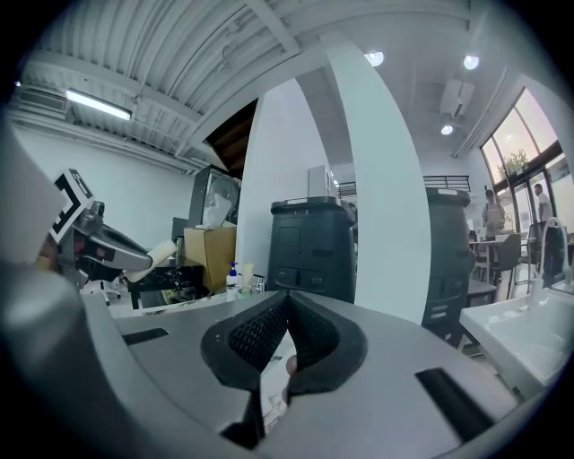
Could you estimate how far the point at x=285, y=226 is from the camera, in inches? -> 35.4
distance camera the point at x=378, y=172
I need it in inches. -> 14.1
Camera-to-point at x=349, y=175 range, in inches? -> 202.8
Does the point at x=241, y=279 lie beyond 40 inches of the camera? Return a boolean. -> false
